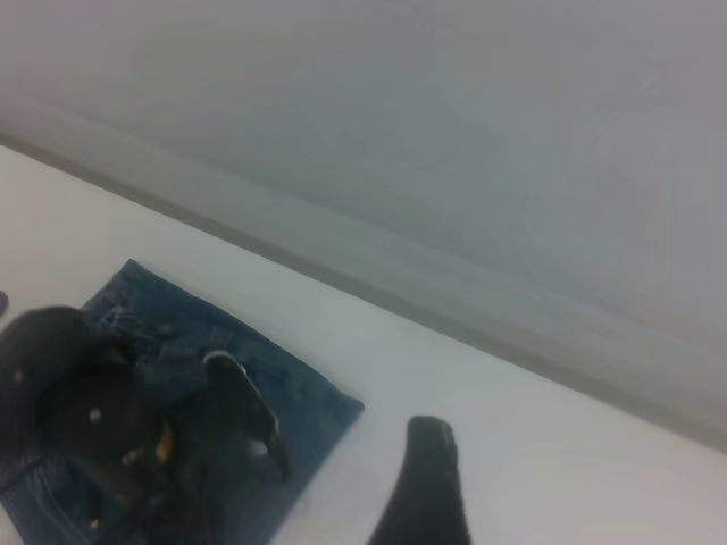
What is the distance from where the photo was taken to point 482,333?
2.426 ft

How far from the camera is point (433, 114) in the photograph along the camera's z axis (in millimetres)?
570

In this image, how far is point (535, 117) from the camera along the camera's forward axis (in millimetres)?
530

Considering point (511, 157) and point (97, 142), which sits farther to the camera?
point (97, 142)

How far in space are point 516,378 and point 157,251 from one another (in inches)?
15.66

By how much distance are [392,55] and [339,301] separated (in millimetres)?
279

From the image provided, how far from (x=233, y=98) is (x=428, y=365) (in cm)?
32.4

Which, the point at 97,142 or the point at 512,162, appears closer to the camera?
the point at 512,162

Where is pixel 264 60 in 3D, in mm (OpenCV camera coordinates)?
(-80, -187, 597)

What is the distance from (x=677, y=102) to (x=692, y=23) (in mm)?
64

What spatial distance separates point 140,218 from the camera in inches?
29.95

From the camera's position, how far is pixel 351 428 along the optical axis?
0.656 metres

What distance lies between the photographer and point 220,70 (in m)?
0.633

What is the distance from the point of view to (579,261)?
657mm

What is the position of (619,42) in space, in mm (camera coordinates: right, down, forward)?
(169, -152, 448)

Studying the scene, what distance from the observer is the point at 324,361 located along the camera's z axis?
69.0cm
